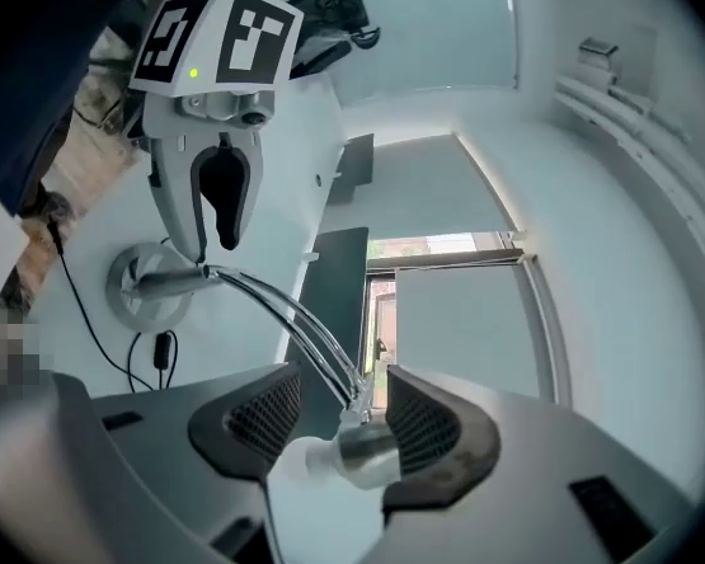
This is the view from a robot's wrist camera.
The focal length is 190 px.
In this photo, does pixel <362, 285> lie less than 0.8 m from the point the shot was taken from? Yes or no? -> Yes
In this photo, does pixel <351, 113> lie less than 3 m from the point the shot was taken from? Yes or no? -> Yes
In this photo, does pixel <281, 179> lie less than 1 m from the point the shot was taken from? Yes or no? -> Yes
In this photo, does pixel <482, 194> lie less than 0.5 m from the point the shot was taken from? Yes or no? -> No
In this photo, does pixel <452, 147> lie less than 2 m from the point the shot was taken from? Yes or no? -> Yes
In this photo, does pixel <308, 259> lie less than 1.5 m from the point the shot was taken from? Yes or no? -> Yes
